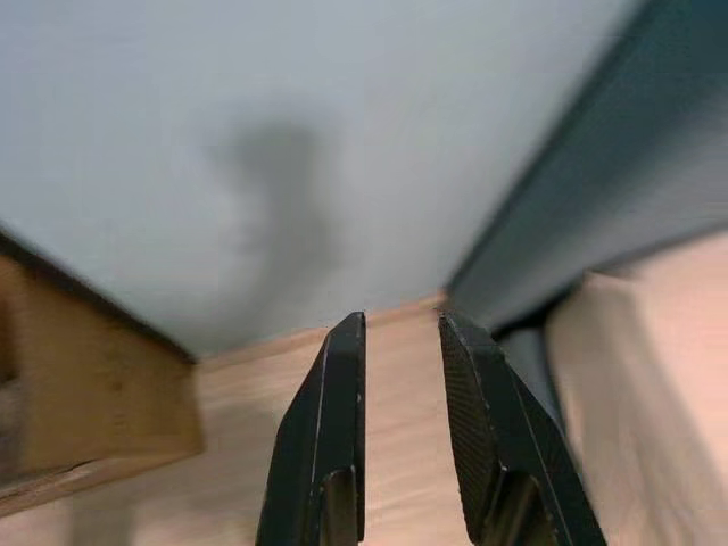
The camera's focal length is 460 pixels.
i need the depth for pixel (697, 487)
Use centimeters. It's 43 centimeters away.
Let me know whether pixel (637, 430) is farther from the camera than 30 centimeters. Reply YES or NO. YES
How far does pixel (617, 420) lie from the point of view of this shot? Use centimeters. I'd estimate 51 centimeters.
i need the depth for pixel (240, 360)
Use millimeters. Pixel (240, 360) sits about 863 millimeters away.
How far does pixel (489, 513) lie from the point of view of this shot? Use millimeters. 71 millimeters.
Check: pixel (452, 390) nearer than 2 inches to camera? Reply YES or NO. NO
